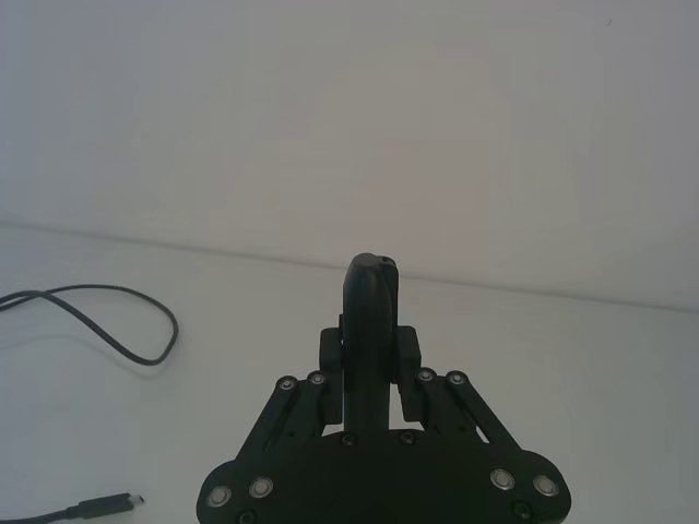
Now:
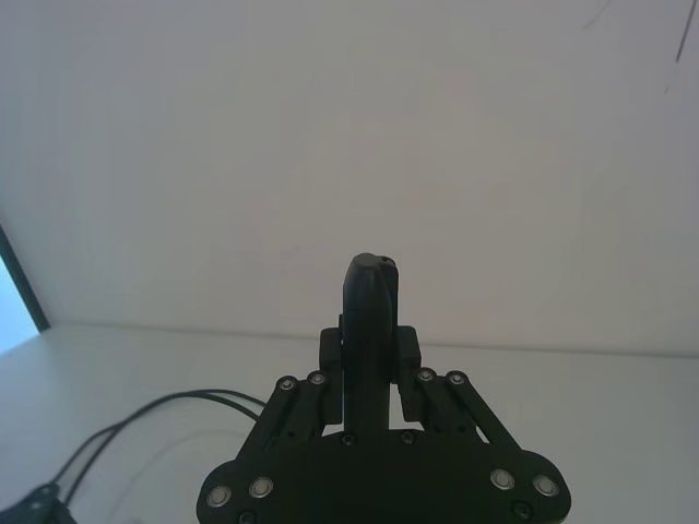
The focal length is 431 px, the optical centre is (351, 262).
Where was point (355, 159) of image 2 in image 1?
[295, 49]
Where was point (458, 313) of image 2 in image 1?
[381, 236]
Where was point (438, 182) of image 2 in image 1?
[379, 88]
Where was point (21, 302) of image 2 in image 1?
out of view
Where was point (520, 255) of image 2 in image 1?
[450, 180]
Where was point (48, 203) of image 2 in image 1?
out of view
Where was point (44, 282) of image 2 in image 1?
out of view
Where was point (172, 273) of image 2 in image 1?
[74, 159]
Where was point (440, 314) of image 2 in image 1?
[364, 236]
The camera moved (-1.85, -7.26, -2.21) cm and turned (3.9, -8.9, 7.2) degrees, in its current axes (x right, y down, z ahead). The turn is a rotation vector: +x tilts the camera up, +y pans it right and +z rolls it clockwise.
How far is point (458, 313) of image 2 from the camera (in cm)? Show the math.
In image 1: (381, 236)
Lens distortion: small
Corrected for the turn = (381, 236) rotated by (-3.9, 8.9, -7.2) degrees = (448, 257)
Parallax in y = 257 − 313 = -56 px
Pixels from centre = 257 − 262 = -5 px
Depth = (focal length × move down − pixels from centre × move ahead) / parallax = (431 × (-7.26) − (-5) × (-2.21)) / (-56) = (-3129.06 − 11.05) / (-56) = -3140.11 / (-56) = 56.1 cm
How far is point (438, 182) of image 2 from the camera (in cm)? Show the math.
In image 1: (379, 88)
Lens distortion: small
Corrected for the turn = (379, 88) rotated by (-3.9, 8.9, -7.2) degrees = (425, 112)
Parallax in y = 112 − 182 = -70 px
Pixels from centre = 112 − 262 = -150 px
Depth = (focal length × move down − pixels from centre × move ahead) / parallax = (431 × (-7.26) − (-150) × (-2.21)) / (-70) = (-3129.06 − 331.5) / (-70) = -3460.56 / (-70) = 49.4 cm
